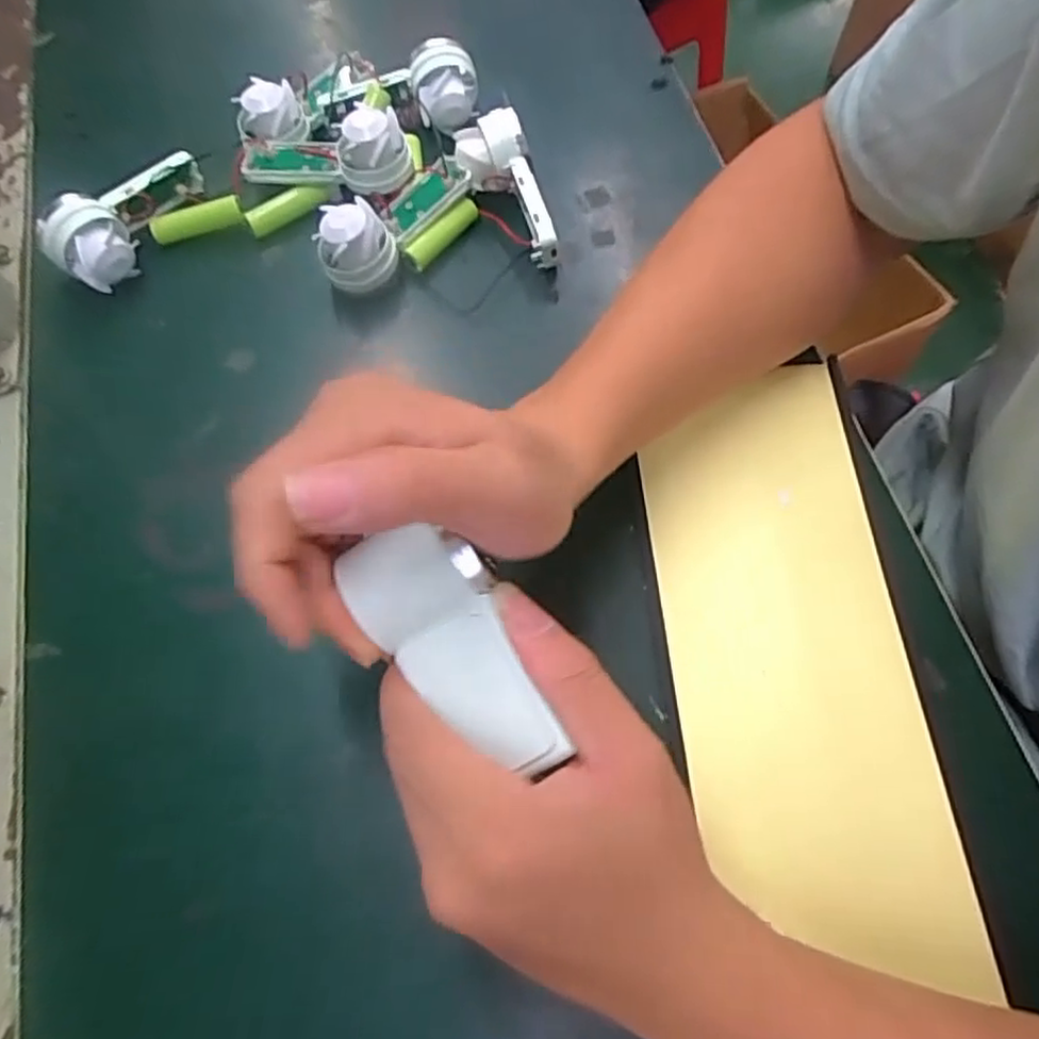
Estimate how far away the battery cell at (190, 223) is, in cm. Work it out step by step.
Edges: (150, 234), (241, 208)
Real size ≈ 5.3 cm
Size in the image = √((241 − 150)² + (234 − 208)²) = 95 px
Focal length ≈ 730 px
Distance = focal length × real size / size in the image = 730 × 5.3 / 95 = 40.7 cm
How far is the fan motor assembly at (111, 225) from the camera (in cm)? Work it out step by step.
Edges: (182, 150), (67, 275)
Real size ≈ 9.2 cm
Size in the image = √((182 − 67)² + (275 − 150)²) = 170 px
Distance = focal length × real size / size in the image = 730 × 9.2 / 170 = 39.5 cm
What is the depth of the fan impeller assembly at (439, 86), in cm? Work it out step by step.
Edges: (446, 37), (446, 135)
Real size ≈ 5.7 cm
Size in the image = 135 − 37 = 98 px
Distance = focal length × real size / size in the image = 730 × 5.7 / 98 = 42.5 cm
